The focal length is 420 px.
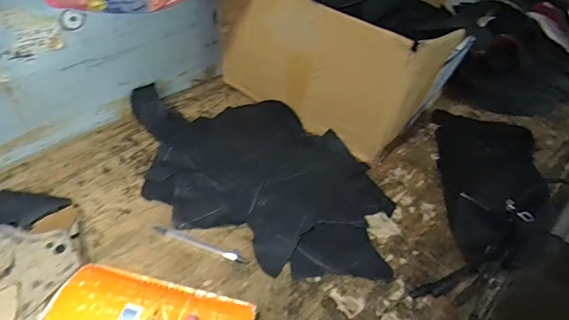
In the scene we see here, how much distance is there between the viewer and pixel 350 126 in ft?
2.26

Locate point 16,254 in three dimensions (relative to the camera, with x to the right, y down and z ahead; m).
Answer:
(-0.325, 0.113, 0.526)

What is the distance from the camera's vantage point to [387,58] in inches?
22.30

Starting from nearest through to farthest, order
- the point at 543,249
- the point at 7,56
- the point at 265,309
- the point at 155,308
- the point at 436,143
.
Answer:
1. the point at 155,308
2. the point at 265,309
3. the point at 7,56
4. the point at 436,143
5. the point at 543,249

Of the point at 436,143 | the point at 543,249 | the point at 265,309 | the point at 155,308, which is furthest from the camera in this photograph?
the point at 543,249

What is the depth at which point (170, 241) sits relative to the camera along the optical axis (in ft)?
1.86

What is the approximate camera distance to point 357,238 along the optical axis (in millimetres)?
596

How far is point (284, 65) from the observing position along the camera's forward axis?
2.258ft

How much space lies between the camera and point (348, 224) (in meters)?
0.61

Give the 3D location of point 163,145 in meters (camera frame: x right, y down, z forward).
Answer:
(-0.197, -0.025, 0.687)

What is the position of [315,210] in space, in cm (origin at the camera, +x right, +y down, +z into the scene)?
(4.5, 7.1, 61.6)

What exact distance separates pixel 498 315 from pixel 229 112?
43.39 inches

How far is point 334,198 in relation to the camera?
0.64 metres

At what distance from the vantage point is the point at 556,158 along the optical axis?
0.76 m

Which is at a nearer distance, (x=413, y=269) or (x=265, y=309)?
(x=265, y=309)

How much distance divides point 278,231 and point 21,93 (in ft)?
1.37

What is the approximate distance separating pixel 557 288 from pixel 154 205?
1.32 meters

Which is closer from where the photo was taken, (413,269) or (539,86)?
(413,269)

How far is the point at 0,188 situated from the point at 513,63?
898mm

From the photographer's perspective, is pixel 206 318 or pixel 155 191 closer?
pixel 206 318

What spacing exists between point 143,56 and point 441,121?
0.55 metres

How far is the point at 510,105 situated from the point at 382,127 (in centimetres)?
38.5

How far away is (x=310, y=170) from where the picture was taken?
66.4 centimetres
